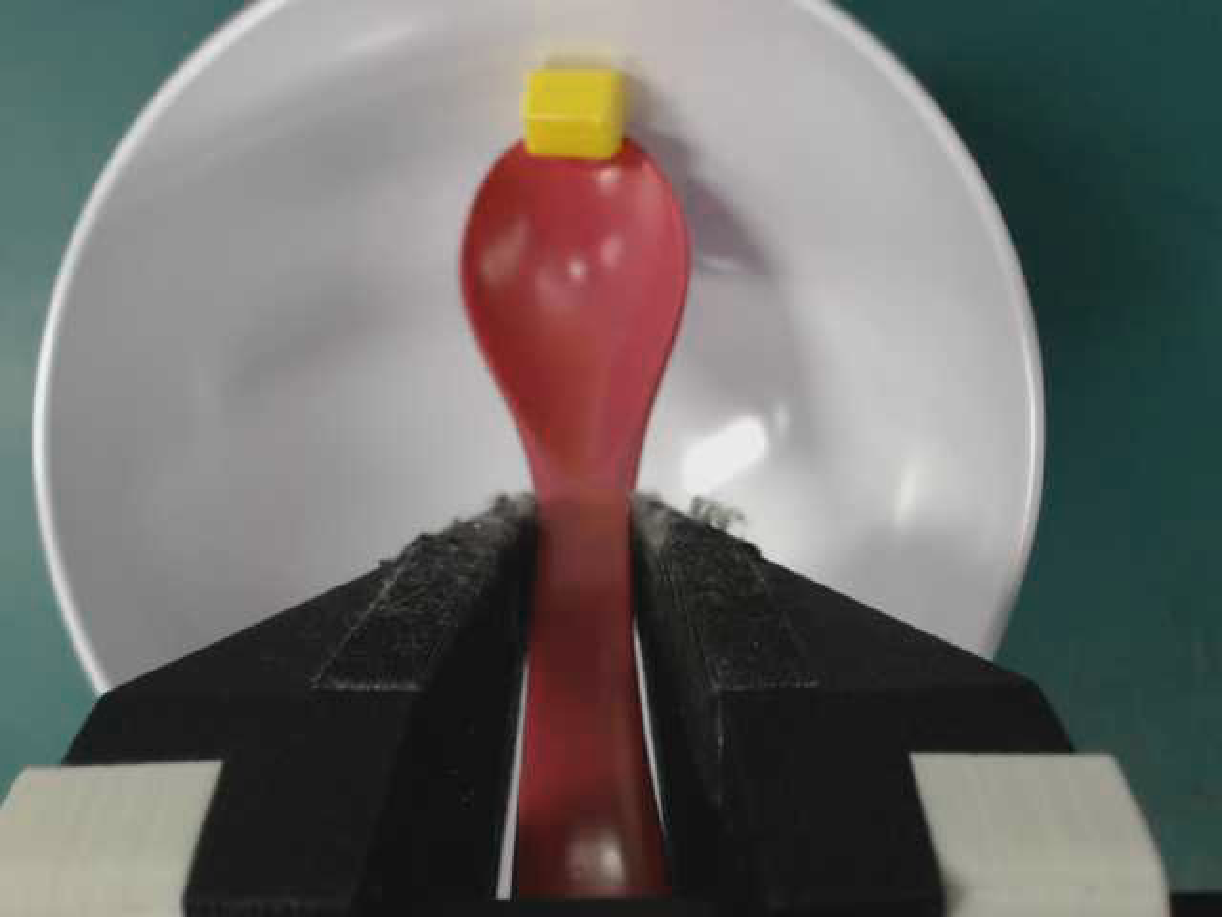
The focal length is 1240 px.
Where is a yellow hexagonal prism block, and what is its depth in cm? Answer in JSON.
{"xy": [573, 111], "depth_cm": 18.8}
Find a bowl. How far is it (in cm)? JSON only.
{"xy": [247, 383], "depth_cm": 21.4}
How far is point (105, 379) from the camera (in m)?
0.194
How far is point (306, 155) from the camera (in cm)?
20.3
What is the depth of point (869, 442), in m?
0.207
